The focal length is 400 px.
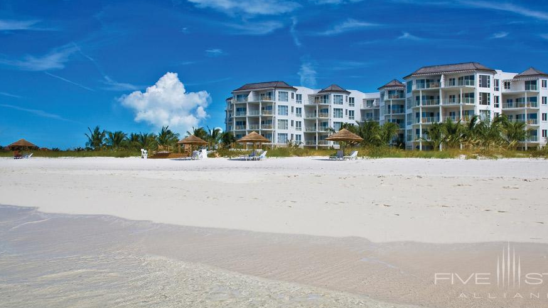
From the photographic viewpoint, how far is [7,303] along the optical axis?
302cm

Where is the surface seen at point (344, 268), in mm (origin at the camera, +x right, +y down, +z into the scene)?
(679, 1092, 3760)

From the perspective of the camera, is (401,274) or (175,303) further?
(401,274)

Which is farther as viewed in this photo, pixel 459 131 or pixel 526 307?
pixel 459 131

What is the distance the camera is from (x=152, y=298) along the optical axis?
119 inches

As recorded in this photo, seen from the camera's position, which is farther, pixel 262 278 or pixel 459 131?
pixel 459 131

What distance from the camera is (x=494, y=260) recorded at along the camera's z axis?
3847mm

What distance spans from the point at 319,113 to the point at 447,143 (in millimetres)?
41112

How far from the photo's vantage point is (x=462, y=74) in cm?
5357

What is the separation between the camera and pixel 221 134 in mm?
50897

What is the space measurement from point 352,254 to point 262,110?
64.6m

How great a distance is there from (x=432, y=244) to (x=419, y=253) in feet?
1.45

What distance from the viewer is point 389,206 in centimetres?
701

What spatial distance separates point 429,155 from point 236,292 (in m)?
22.6

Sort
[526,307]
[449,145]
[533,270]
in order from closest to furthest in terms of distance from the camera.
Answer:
1. [526,307]
2. [533,270]
3. [449,145]

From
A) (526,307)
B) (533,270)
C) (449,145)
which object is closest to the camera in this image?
(526,307)

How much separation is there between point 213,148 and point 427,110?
33.5 metres

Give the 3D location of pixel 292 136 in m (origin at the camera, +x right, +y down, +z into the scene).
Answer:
(3.23, -3.08, 69.74)

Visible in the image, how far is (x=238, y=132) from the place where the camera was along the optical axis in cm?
7004

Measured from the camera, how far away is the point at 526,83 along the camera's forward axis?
55.6 metres

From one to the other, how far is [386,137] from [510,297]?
37.1m

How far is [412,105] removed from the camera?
57748 millimetres

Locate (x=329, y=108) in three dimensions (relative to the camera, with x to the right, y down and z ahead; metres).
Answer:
(10.22, -8.36, 72.32)
